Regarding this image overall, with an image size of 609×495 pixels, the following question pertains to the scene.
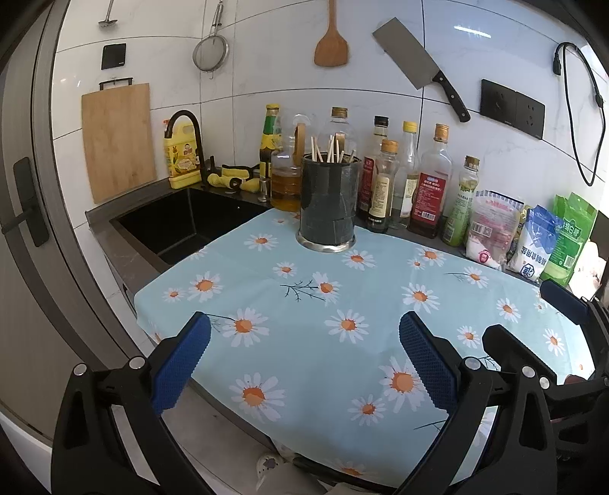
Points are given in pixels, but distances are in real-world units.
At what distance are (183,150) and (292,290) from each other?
68.7cm

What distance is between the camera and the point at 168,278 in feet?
1.13

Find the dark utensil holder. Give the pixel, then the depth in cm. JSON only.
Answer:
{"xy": [328, 202], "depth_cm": 38.7}

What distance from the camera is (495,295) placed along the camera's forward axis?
0.32 m

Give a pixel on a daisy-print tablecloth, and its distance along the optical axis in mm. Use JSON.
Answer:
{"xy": [305, 305], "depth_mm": 317}

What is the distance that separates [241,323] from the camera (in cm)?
28.4

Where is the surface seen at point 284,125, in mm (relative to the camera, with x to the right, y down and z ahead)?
(-58, -356, 620)

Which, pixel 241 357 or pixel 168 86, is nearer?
pixel 241 357

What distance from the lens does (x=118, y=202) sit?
0.58 metres

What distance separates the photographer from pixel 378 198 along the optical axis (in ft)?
1.52

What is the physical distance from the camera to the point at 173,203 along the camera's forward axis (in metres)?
0.72

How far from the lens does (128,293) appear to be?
1.183 ft

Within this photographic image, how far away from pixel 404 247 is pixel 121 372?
482 millimetres

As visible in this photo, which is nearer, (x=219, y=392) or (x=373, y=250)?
(x=219, y=392)

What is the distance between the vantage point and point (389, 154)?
42.2 centimetres

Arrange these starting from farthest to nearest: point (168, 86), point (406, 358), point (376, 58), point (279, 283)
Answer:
point (168, 86) > point (376, 58) > point (279, 283) > point (406, 358)

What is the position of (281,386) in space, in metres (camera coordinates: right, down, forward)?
(-0.023, 0.144, 0.212)

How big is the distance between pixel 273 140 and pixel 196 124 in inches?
11.23

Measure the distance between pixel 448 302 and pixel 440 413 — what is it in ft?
0.63
